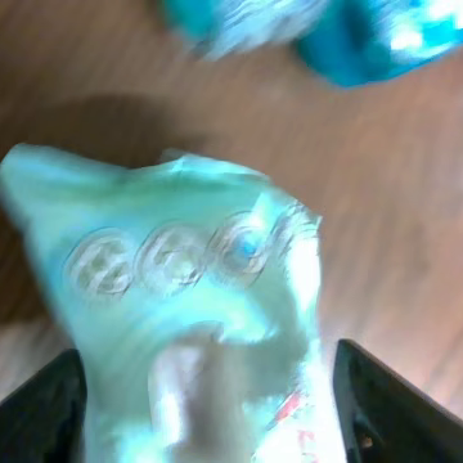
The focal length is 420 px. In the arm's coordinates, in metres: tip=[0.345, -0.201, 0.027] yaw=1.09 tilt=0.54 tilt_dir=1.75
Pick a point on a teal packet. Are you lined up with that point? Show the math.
Teal packet: at (172, 243)
Where the gripper would land: (147, 331)
Offset right in the image ≈ -0.008 m (as if seen from straight overhead; perspective puts the point's pixel right of the landing spot)
Offset up in the image ≈ 0.032 m
Image right, in the arm's axes = (cos(yaw), sin(yaw)) = (cos(1.09), sin(1.09)) = (0.462, 0.887)
Image up, in the arm's axes = (-sin(yaw), cos(yaw)) = (-0.887, 0.462)
Move = offset right × image right + offset up × image up = -0.008 × (0.462, 0.887) + 0.032 × (-0.887, 0.462) = (-0.032, 0.008) m
Target = tip + move = (0.345, -0.201) + (-0.032, 0.008) = (0.313, -0.193) m
Distance to move = √((-0.032)² + 0.008²) = 0.033 m
Lined up (within 0.02 m)? 0.033 ≥ 0.02, so no
